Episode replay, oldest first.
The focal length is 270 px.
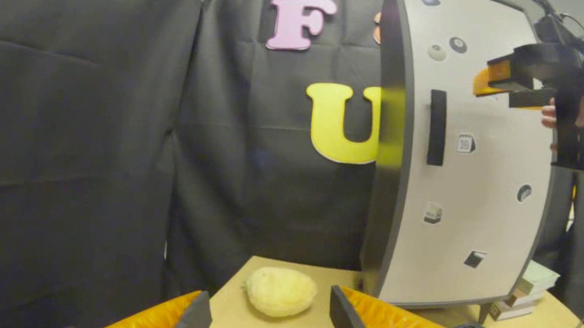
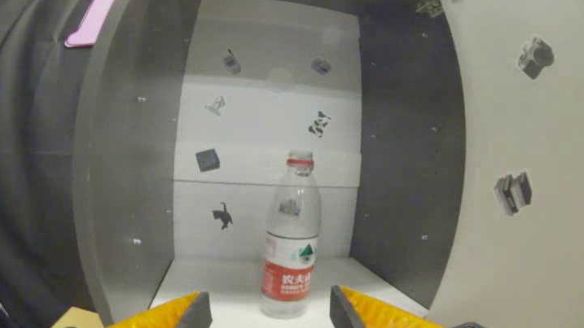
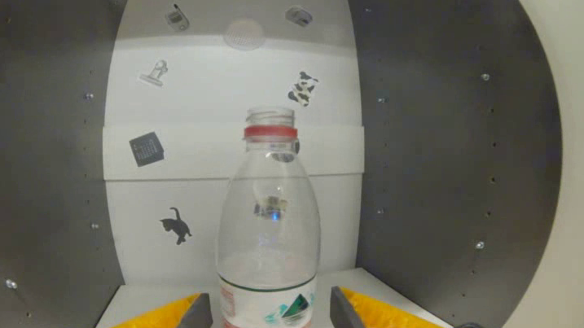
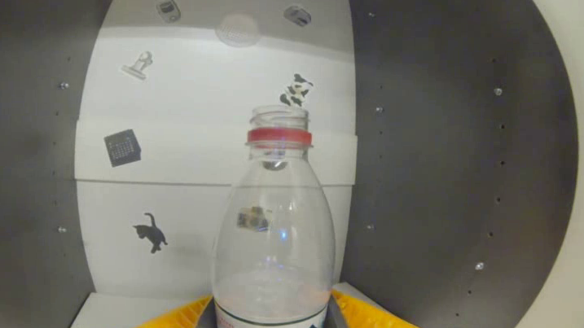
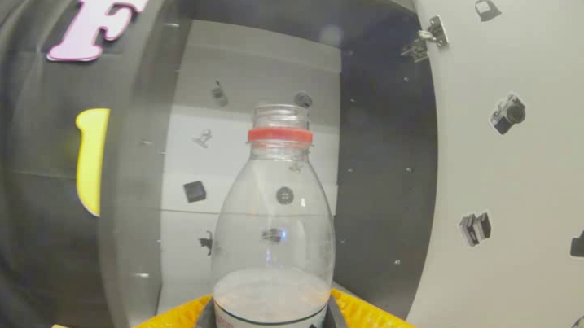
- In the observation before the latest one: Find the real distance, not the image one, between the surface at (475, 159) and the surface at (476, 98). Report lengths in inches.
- approx 2.2 inches
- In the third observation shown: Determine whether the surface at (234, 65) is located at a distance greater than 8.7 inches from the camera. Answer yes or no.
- Yes
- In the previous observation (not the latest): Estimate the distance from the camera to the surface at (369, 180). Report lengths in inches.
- It's roughly 11.6 inches from the lens.
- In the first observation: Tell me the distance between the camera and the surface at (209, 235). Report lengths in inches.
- Depth: 40.7 inches.
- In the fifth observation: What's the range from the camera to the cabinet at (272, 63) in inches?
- Around 23.5 inches.
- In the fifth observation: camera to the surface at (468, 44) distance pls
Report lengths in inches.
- Its depth is about 10.3 inches.
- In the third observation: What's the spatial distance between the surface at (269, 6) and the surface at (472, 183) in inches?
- Around 13.3 inches, point to point.
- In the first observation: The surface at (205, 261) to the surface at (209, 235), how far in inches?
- I get 6.0 inches.
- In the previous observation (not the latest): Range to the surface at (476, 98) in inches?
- It's about 6.6 inches away.
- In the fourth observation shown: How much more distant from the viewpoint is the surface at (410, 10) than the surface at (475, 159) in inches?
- by 1.7 inches
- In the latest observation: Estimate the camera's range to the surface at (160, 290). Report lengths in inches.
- I'd estimate 16.2 inches.
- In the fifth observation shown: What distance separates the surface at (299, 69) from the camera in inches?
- The depth is 24.6 inches.
